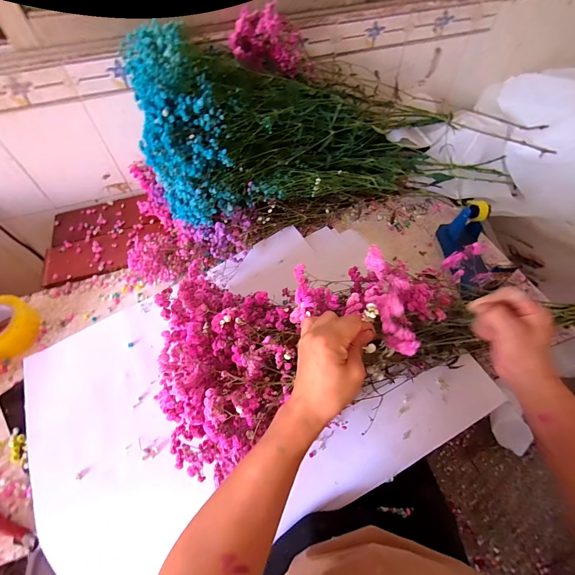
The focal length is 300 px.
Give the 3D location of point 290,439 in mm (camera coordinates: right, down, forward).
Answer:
(3, 150, 292)

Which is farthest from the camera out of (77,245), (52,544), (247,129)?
(77,245)

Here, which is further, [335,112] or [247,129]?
[335,112]

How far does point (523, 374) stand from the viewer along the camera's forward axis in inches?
14.66

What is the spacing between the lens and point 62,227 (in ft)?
2.554

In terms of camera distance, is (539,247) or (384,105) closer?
(384,105)

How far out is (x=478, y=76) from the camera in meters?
0.972

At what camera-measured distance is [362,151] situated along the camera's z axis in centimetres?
76.7

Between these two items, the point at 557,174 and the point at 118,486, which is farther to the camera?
the point at 557,174

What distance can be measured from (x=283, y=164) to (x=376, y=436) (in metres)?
0.568

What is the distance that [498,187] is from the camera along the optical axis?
828 mm

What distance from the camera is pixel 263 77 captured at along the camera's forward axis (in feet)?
2.037

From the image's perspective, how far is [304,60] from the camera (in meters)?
0.662

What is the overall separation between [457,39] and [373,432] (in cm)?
106.1

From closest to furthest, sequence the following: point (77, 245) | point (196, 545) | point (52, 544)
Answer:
point (196, 545) < point (52, 544) < point (77, 245)

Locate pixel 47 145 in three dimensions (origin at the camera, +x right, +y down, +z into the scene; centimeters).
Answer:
(-58.1, -34.3, 71.9)

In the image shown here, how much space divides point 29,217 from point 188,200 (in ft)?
1.883

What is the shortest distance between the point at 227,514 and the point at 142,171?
31.14 inches

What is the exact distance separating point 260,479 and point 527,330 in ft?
1.153

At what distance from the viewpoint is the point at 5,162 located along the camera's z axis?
711 millimetres

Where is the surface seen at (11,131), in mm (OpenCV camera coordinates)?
(-626, -355, 675)

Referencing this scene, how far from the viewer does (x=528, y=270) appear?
0.946 metres

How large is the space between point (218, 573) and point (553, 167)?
1.096 metres
